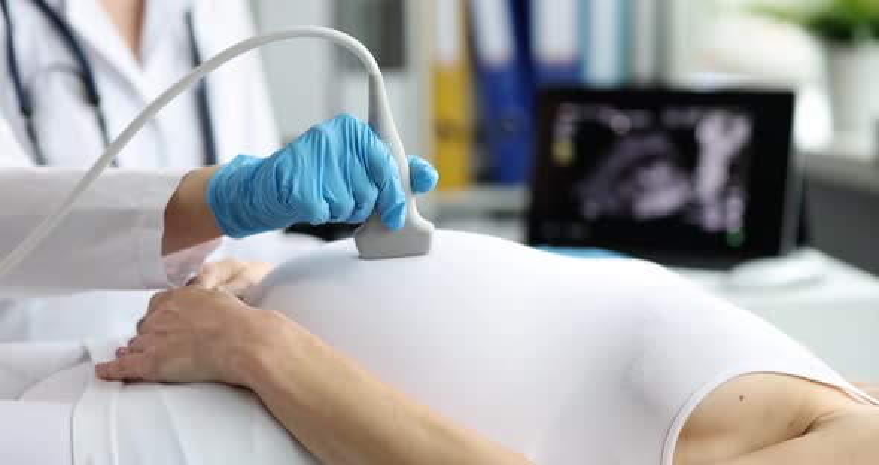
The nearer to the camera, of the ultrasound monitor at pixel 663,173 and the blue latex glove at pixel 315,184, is the blue latex glove.
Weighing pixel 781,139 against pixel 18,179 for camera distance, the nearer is pixel 18,179.
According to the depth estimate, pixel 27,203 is 114.8 centimeters from the camera.
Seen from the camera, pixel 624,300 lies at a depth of 110.5 centimeters.
